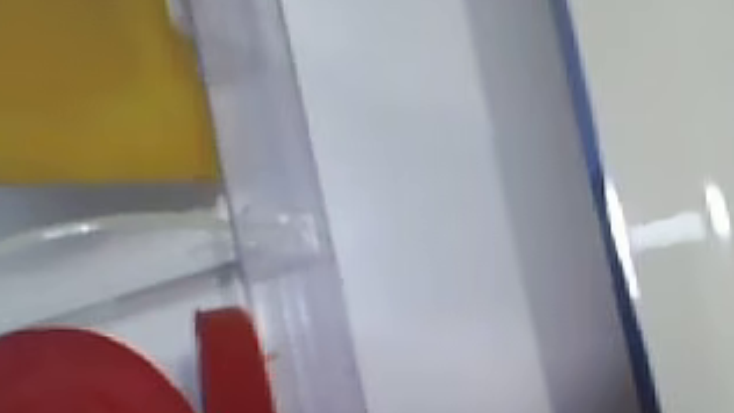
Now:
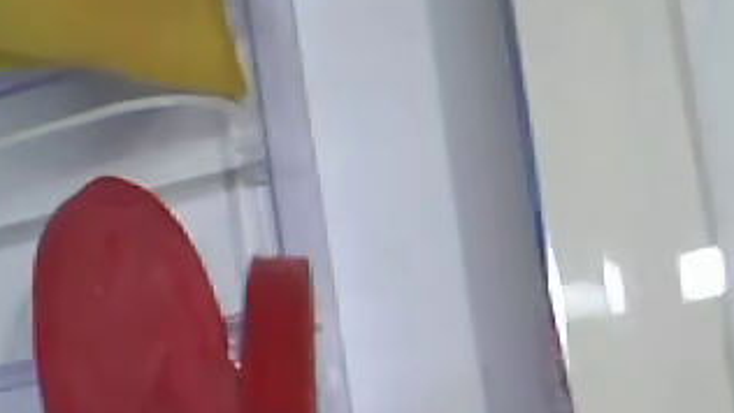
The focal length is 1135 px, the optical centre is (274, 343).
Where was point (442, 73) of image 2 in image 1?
[494, 121]
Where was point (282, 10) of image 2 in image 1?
[273, 47]
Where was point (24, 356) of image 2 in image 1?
out of view
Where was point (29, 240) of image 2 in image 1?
out of view
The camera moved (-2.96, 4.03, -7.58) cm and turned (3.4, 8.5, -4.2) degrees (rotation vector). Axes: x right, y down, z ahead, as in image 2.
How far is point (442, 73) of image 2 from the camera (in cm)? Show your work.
Match in image 1: (494, 121)
Lens distortion: small
Corrected for the turn = (494, 121) rotated by (-3.4, -8.5, 4.2) degrees = (335, 204)
Parallax in y = 204 − 73 = 131 px
Pixels from centre = 204 − 343 = -139 px
Depth = (focal length × move down − pixels from centre × move ahead) ÷ parallax = (1135 × 4.03 − (-139) × (-7.58)) ÷ 131 = (4574.05 − 1053.62) ÷ 131 = 3520.43 ÷ 131 = 26.9 cm
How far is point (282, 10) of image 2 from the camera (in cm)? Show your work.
Match in image 1: (273, 47)
Lens distortion: small
Corrected for the turn = (273, 47) rotated by (-3.4, -8.5, 4.2) degrees = (124, 110)
Parallax in x = 124 − 282 = -158 px
Pixels from centre = 124 − 274 = -150 px
Depth = (focal length × move right − pixels from centre × move ahead) ÷ parallax = (1135 × (-2.96) − (-150) × (-7.58)) ÷ (-158) = (-3359.6 − 1137) ÷ (-158) = -4496.6 ÷ (-158) = 28.5 cm
